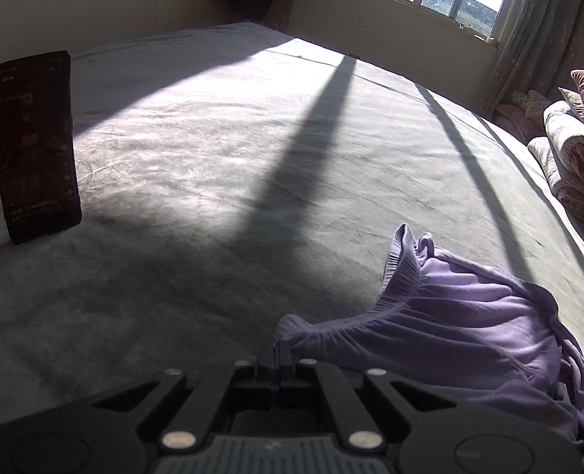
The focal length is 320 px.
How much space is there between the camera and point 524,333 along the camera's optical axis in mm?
280

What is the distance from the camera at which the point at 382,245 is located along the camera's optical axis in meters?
0.324

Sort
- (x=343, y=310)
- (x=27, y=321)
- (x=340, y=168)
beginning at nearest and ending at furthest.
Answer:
(x=27, y=321), (x=343, y=310), (x=340, y=168)

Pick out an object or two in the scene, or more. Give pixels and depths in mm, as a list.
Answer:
- purple garment (467,333): 240 mm

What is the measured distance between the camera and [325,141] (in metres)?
0.478

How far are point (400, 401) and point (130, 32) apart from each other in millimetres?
1942

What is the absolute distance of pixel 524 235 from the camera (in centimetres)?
47.7

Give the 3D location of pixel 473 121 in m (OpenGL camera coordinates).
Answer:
(0.757, 0.500, -1.119)

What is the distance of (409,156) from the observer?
0.540 m

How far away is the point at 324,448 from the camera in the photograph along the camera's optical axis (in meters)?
0.054

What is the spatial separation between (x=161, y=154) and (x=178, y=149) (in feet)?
0.082

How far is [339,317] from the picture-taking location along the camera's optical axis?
0.792 ft

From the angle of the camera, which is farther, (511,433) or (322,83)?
(322,83)

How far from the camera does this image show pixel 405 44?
208.3cm

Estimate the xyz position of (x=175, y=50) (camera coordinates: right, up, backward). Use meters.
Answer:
(-0.326, 0.560, -0.779)

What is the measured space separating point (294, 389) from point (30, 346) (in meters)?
0.187

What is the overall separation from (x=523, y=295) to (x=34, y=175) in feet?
1.818

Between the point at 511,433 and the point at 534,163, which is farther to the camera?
the point at 534,163
